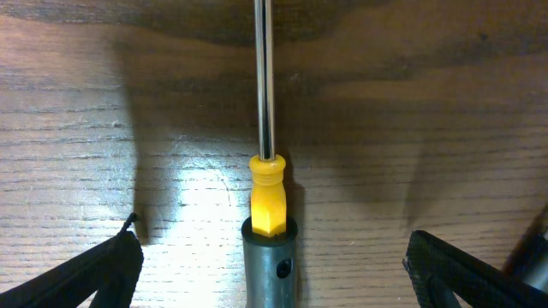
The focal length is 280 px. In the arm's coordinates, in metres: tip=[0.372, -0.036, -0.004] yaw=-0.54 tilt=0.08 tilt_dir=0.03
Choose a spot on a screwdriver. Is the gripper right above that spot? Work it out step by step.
Screwdriver: at (269, 228)
Going straight down, the gripper lands at: (270, 254)
Offset right in the picture: about -0.001 m
Offset up in the picture: about 0.016 m
Picture right, in the arm's axes = (cos(yaw), sin(yaw)) = (cos(-0.54), sin(-0.54)) = (0.858, -0.514)
Picture up, in the arm's axes = (-sin(yaw), cos(yaw)) = (0.514, 0.858)
Move = offset right * picture right + offset up * picture up = -0.001 * (0.858, -0.514) + 0.016 * (0.514, 0.858) = (0.007, 0.014) m
Target = tip + move = (0.372, -0.036) + (0.007, 0.014) = (0.379, -0.022) m
Distance to move = sqrt(0.007^2 + 0.014^2) = 0.016 m
Lined up (within 0.02 m)? 0.016 < 0.02, so yes
